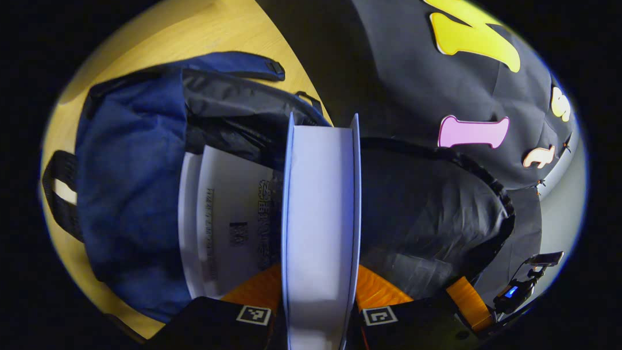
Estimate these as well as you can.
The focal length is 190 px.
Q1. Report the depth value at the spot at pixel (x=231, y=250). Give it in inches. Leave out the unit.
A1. 5.7

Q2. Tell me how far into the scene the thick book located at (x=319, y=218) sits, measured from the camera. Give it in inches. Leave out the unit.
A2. 3.6

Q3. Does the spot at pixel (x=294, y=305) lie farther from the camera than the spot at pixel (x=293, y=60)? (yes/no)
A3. No

